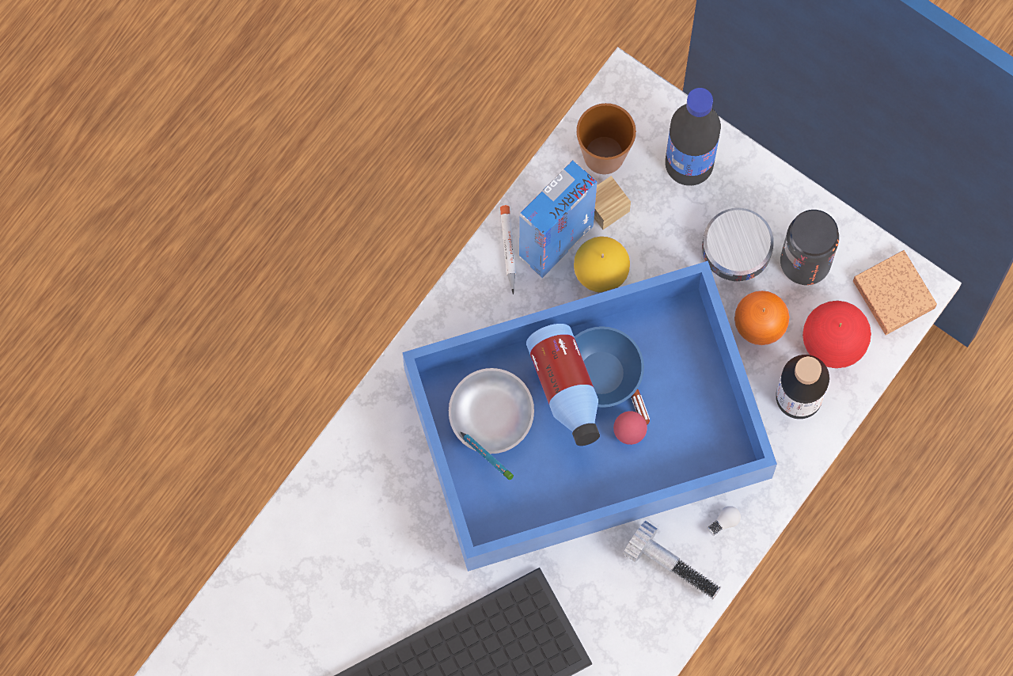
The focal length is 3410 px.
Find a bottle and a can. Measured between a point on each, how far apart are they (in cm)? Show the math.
Bottle: at (802, 386), depth ≈ 398.3 cm
Can: at (737, 244), depth ≈ 410.6 cm
Offset in the image plane ≈ 18.2 cm
Depth offset = 410.6 − 398.3 = 12.3 cm
Distance = √(offset in the image plane² + depth offset²) = √(18.2² + 12.3²) = 22.0 cm
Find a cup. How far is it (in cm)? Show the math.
Location: (605, 137)
Edges: (597, 105), (618, 168)
Apparent span = √((618 − 597)² + (168 − 105)²) = 66 px
Actual span ≈ 8.0 cm
Depth = focal length × actual span / apparent span = 3410 × 8.0 / 66 = 413.3 cm
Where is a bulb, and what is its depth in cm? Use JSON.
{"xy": [725, 520], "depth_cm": 403.0}
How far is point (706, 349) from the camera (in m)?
4.105
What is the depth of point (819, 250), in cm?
401.2
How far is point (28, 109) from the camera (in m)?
5.148
